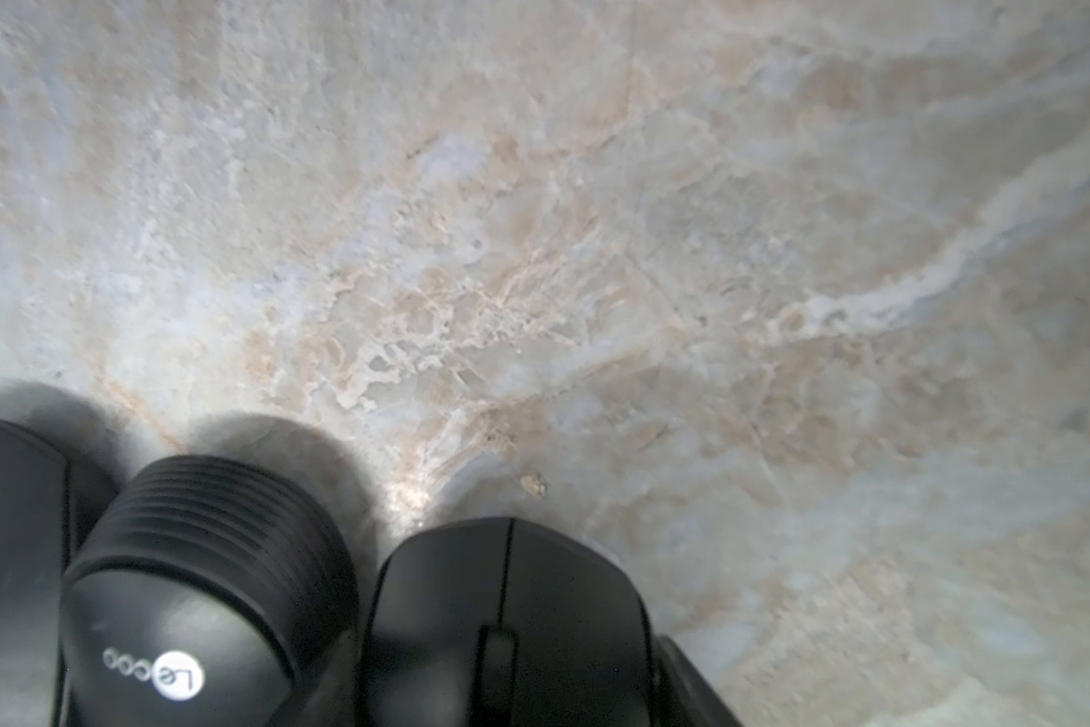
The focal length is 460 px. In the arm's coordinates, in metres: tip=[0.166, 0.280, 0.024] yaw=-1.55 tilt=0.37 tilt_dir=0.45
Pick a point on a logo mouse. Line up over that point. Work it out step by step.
Logo mouse: pixel (203, 630)
Spot straight below the gripper: (517, 663)
Error right in the picture ≈ -0.059 m
Error up in the picture ≈ 0.010 m
Picture right, in the arm's axes = (cos(yaw), sin(yaw)) = (cos(-1.55), sin(-1.55)) = (0.021, -1.000)
Picture up, in the arm's axes = (-sin(yaw), cos(yaw)) = (1.000, 0.021)
Move = error right * picture right + error up * picture up = -0.059 * (0.021, -1.000) + 0.010 * (1.000, 0.021) = (0.009, 0.059) m
Target = tip + move = (0.166, 0.280) + (0.009, 0.059) = (0.175, 0.339) m
Distance to move = sqrt(0.009^2 + 0.059^2) = 0.060 m
Lined up to begin with (within 0.02 m)? 0.060 >= 0.02, so no
